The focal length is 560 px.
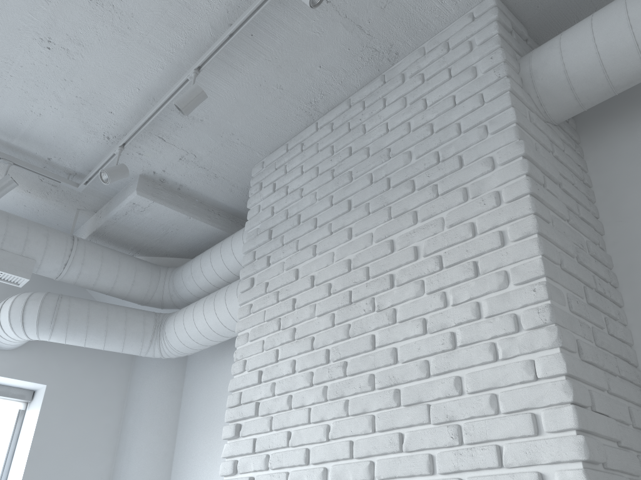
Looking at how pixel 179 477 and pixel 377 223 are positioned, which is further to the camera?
pixel 179 477

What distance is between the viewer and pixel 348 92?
282 cm

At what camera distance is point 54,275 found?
11.7 ft

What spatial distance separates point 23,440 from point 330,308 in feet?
9.14

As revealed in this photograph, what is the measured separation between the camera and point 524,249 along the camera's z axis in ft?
5.75

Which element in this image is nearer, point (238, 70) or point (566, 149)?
point (566, 149)

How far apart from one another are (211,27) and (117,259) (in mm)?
1895

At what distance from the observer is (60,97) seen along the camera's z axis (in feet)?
9.49

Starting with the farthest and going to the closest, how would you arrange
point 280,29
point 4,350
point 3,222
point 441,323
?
point 4,350 > point 3,222 > point 280,29 > point 441,323

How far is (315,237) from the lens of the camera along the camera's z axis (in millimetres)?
2615

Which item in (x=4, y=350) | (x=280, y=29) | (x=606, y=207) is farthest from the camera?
(x=4, y=350)

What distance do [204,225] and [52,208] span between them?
3.58 feet

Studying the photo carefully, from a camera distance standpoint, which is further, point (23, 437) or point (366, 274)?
point (23, 437)

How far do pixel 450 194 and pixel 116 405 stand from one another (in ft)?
10.6

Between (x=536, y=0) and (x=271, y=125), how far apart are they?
143 cm

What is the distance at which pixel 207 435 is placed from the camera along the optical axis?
3774mm

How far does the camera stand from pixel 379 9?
93.9 inches

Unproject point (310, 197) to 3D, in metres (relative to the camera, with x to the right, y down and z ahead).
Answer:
(-0.05, -0.21, 2.76)

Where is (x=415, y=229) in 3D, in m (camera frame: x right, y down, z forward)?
(0.37, -0.04, 2.15)

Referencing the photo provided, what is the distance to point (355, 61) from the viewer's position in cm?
264

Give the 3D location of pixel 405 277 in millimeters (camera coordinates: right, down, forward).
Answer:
(319, 143, 2090)

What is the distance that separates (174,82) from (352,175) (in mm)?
1033

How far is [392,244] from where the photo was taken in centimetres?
222
